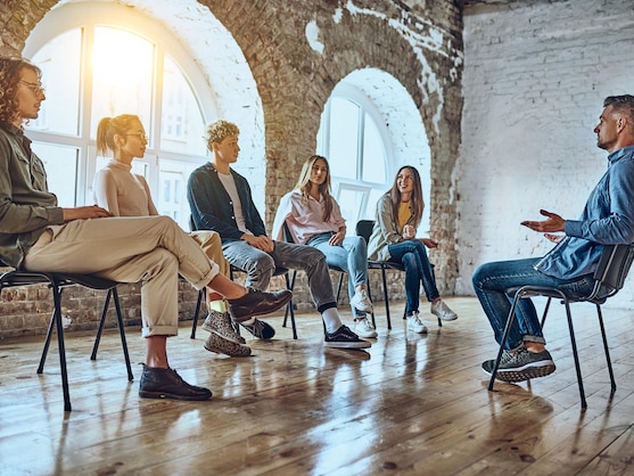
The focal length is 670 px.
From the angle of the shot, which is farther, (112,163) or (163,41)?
(163,41)

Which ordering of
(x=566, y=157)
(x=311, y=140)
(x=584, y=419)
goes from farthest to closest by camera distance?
1. (x=566, y=157)
2. (x=311, y=140)
3. (x=584, y=419)

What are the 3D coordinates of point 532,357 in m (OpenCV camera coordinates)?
(0.90, 0.50, 2.81)

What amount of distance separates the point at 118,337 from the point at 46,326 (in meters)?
0.51

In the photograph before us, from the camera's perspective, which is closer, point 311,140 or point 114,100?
point 114,100

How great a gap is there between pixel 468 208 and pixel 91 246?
598cm

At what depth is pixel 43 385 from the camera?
2590mm

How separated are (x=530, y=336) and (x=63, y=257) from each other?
1.89 metres

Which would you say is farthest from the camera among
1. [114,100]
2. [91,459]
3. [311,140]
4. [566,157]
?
[566,157]

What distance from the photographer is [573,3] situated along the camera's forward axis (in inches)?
280

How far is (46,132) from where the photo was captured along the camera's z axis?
14.5 feet

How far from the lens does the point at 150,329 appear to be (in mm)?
2417

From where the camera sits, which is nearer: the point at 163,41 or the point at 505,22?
the point at 163,41

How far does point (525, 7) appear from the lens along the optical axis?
7361 mm

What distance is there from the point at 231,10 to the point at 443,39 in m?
3.19

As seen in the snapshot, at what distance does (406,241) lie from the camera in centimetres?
461

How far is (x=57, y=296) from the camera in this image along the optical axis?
232cm

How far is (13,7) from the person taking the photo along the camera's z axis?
3765 millimetres

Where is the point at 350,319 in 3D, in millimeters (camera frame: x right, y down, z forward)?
(254, 627, 5155)

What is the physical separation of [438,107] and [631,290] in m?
2.79

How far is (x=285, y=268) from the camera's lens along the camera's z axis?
383 cm

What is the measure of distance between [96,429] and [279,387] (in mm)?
829

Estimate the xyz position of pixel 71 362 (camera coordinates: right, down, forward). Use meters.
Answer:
(-1.13, 0.57, 3.08)
